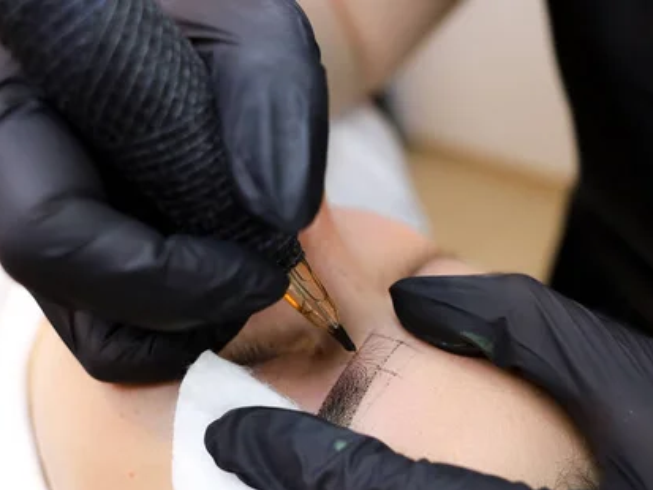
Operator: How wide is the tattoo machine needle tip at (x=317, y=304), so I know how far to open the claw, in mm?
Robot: 7 mm
